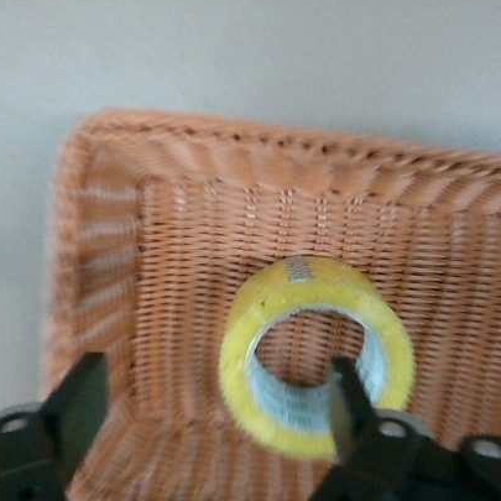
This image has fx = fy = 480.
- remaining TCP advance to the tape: 4.7 inches
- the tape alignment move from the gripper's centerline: right 1.3 inches / down 2.9 inches
